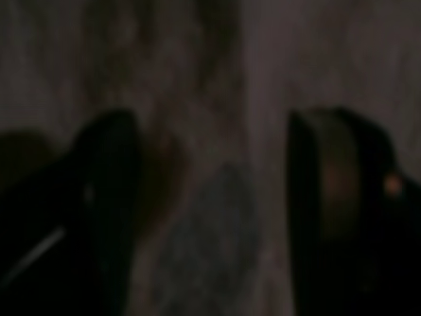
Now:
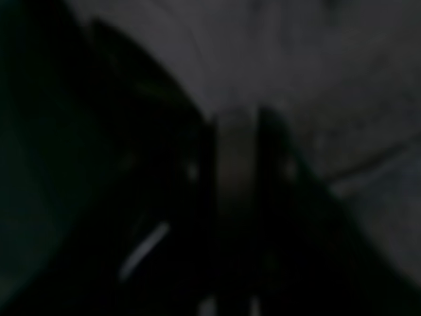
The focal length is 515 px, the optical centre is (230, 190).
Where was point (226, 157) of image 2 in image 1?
moved
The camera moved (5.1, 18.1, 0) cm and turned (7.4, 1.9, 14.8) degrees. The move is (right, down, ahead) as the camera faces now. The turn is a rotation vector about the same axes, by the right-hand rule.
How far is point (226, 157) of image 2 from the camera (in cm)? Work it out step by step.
In image 1: it moved, so can't triangulate
Estimated depth ≈ 9.8 cm
